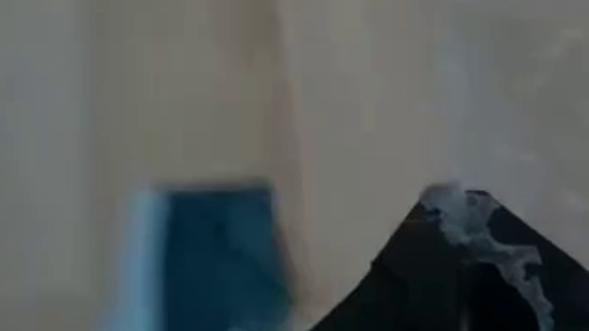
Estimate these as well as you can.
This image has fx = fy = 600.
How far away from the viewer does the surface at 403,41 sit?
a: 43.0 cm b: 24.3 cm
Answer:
b
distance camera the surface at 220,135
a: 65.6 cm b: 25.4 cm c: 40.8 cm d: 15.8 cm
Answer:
b
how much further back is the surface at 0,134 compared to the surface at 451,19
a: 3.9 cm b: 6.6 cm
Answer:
a
